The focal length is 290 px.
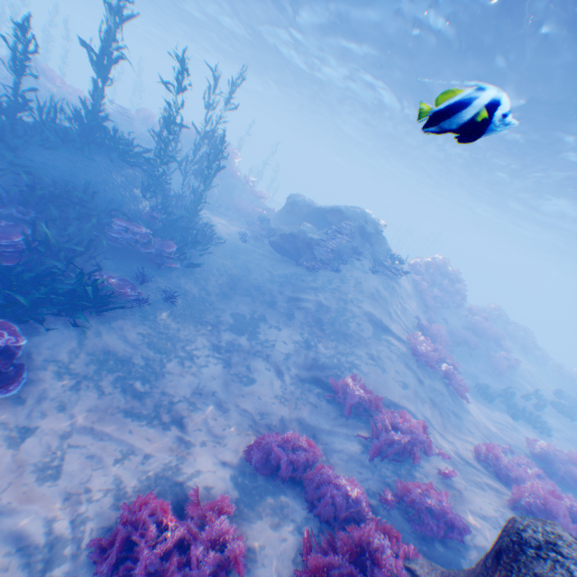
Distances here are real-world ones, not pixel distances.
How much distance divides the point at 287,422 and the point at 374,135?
33.6m

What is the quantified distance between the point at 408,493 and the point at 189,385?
5.66 m

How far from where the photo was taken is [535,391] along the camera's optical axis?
1805cm

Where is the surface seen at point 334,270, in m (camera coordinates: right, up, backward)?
(2.11, 0.84, -13.10)

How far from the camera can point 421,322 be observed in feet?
48.1

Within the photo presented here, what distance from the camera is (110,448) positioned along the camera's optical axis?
18.8 ft

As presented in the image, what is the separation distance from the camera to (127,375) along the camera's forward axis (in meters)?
7.06

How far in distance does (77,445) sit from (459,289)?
73.4ft

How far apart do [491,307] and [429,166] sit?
57.5 ft

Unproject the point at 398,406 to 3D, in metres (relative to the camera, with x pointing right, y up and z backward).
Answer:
(3.54, -3.78, -9.26)

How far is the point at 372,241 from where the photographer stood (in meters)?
15.5

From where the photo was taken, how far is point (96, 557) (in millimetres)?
3943

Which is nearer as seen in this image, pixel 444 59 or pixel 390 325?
pixel 390 325

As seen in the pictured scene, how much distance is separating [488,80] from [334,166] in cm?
6731

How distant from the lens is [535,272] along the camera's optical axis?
72875mm

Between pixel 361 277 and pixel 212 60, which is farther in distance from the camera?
pixel 212 60

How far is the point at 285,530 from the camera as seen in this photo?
510 centimetres

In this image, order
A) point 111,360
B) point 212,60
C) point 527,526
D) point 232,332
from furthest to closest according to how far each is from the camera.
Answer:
1. point 212,60
2. point 232,332
3. point 111,360
4. point 527,526

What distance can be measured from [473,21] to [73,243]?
16.6 m

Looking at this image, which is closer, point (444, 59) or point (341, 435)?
point (341, 435)

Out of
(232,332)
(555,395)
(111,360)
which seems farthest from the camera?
(555,395)

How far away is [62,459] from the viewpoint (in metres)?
5.25

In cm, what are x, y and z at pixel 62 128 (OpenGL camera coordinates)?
(-763, 540, -974)
